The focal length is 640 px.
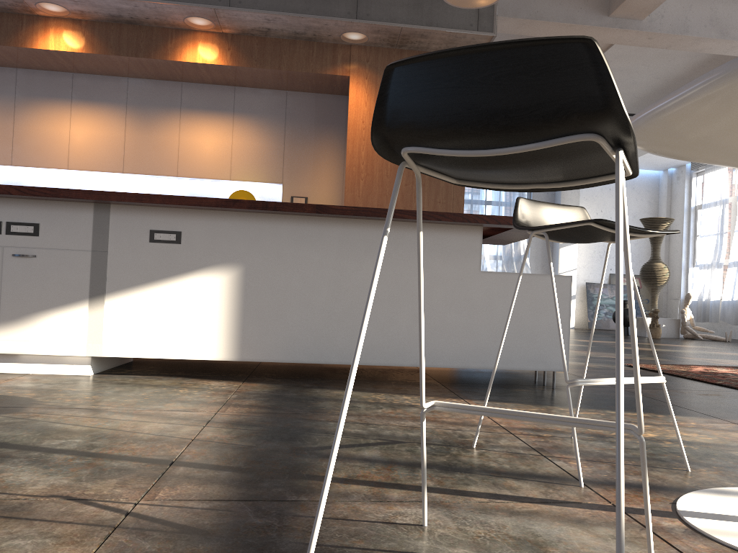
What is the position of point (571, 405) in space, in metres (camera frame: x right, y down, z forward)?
(0.48, 0.31, 1.75)

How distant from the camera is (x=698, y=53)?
8.56 m

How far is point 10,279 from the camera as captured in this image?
3289mm

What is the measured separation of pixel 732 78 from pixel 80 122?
597cm

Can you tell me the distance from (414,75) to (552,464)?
1360 millimetres

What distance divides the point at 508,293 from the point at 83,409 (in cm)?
222

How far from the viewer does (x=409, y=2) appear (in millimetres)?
5208

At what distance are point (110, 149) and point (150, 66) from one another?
87cm

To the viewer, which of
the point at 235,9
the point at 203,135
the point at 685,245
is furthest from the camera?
the point at 685,245

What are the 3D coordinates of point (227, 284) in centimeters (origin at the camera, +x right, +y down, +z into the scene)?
(-91, -3, 343)

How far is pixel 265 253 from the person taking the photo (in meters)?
3.45

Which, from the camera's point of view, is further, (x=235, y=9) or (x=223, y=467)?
(x=235, y=9)

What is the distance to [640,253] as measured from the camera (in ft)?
51.8

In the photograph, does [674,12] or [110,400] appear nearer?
[110,400]

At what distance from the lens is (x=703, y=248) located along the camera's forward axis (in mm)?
14120

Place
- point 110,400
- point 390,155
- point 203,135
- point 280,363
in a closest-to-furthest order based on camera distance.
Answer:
1. point 390,155
2. point 110,400
3. point 280,363
4. point 203,135

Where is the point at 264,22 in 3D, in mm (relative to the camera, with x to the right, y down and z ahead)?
(-1084, -2208, 5258)

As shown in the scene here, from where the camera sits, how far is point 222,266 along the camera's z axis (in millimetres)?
3422

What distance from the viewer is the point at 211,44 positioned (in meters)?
5.49

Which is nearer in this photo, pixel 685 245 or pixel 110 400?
pixel 110 400

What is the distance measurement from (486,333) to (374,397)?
845 millimetres

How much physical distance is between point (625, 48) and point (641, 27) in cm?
207

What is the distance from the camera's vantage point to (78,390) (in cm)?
288
